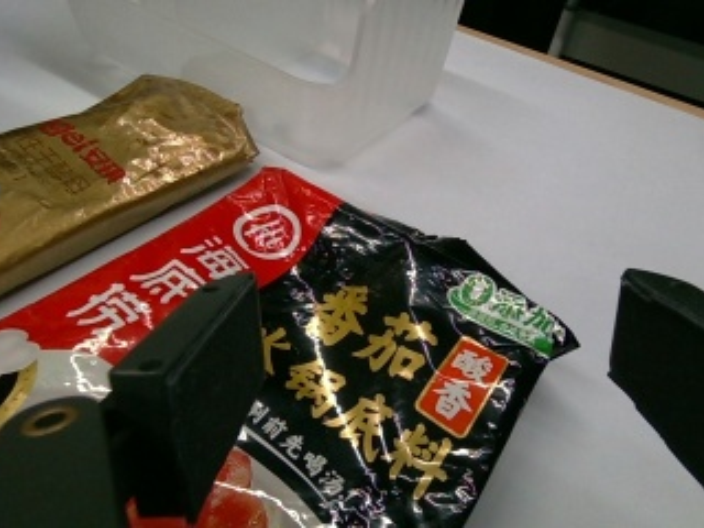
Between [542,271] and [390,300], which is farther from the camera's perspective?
[542,271]

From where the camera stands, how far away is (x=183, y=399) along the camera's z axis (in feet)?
0.215

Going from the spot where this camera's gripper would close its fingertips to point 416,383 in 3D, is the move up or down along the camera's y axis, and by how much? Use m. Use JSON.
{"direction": "down", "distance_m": 0.031}

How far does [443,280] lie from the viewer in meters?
0.173

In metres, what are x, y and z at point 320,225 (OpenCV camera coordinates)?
(-0.012, -0.015, 0.193)

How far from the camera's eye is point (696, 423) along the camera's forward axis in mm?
70

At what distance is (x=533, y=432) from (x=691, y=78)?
171.8cm

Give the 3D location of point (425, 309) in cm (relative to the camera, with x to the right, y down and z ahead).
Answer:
(2.6, 1.6, 16.4)

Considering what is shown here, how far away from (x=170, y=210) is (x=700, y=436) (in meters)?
0.226

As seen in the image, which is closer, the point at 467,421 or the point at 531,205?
the point at 467,421

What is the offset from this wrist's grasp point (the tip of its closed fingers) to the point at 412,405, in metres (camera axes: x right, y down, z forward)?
(0.000, 0.037, 0.033)

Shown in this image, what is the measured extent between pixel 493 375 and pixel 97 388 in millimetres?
114

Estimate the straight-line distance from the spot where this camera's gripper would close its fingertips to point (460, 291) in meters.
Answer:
0.062

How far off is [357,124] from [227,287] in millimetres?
188

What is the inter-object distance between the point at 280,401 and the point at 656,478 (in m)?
0.136

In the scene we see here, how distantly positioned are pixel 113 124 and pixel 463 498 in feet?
0.707

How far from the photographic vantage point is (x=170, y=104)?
0.814 feet

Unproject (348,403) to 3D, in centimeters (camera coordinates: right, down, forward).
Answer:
(-0.1, 4.3, 14.7)

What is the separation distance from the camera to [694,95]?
4.694 ft

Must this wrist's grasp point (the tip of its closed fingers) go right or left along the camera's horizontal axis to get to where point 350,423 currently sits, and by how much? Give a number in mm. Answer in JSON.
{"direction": "left", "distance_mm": 19}

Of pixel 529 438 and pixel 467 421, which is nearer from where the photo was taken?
pixel 467 421

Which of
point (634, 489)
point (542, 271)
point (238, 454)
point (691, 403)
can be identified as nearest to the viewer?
point (691, 403)

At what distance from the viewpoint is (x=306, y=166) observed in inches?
10.59

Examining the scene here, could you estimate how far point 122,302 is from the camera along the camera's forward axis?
0.504 feet

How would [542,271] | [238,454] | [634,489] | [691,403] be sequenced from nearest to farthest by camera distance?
[691,403], [238,454], [634,489], [542,271]

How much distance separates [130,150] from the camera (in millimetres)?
224

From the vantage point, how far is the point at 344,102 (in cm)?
23.5
